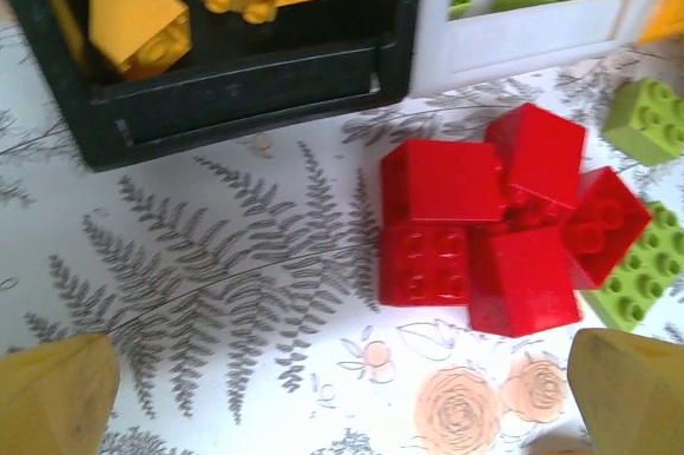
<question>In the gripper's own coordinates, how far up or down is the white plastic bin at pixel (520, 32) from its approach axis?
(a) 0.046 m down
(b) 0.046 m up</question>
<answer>(b) 0.046 m up</answer>
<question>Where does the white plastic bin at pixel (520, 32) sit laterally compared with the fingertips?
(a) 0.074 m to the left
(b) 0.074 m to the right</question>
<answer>(b) 0.074 m to the right</answer>
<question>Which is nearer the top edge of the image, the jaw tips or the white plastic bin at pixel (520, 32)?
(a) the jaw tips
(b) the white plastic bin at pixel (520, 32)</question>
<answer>(b) the white plastic bin at pixel (520, 32)</answer>
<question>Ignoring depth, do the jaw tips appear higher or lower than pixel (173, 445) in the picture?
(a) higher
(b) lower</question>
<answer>(a) higher</answer>
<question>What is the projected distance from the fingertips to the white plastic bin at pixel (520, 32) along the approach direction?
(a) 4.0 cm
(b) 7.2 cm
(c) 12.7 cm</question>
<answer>(c) 12.7 cm</answer>
